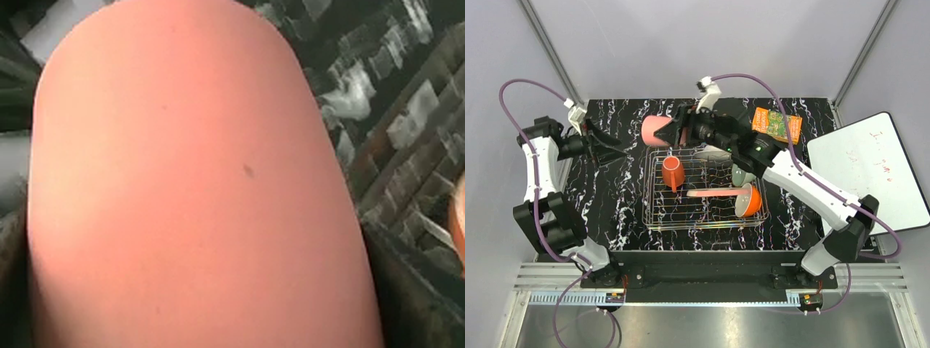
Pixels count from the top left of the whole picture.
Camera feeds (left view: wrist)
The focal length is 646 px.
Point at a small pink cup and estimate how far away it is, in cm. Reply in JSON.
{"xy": [189, 225], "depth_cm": 10.0}
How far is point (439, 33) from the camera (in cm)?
51.0
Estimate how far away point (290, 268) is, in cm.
9.9
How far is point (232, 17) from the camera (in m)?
0.142
